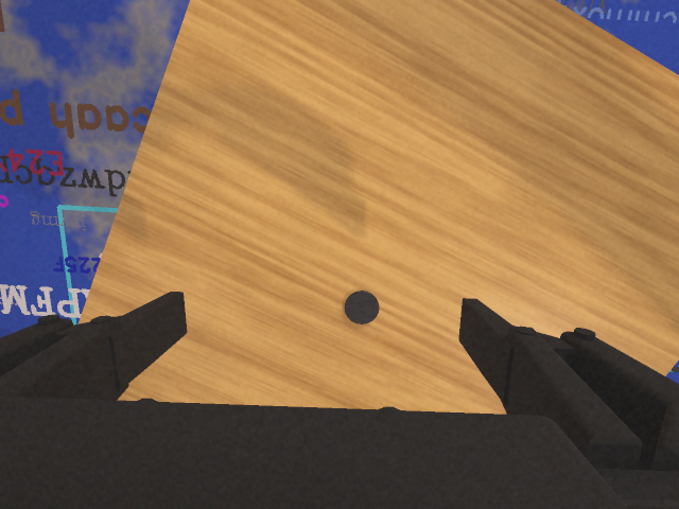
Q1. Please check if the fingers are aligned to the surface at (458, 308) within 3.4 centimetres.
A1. no

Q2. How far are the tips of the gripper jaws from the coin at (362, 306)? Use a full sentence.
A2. The gap from the gripper tips to the coin at (362, 306) is around 5.2 centimetres.

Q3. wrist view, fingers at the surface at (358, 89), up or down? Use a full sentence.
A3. To face the surface at (358, 89) head-on, the arm should shift in its camera frame up.

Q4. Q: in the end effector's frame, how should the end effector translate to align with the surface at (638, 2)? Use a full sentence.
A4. For the TCP to aim directly at the surface at (638, 2), the required in-plane correction is 13.5 centimetres to the right and 12.7 centimetres up.

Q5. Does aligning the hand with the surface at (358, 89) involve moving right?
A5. yes

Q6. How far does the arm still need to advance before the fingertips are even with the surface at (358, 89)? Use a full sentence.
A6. Looking down the gripper's axis, the fingertips are behind the surface at (358, 89) by 4.7 centimetres.

